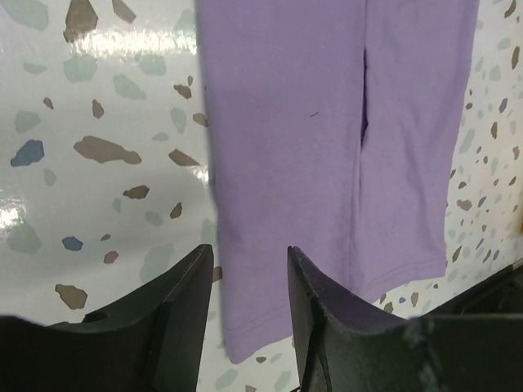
Would the hand remain short of the lavender cloth near column 283, row 65 following a 20 cm forward move along its axis?
Answer:
no
What's the sideways correction so the jaws line up with the lavender cloth near column 283, row 65? Roughly is fine.
Answer:
right: 2 cm
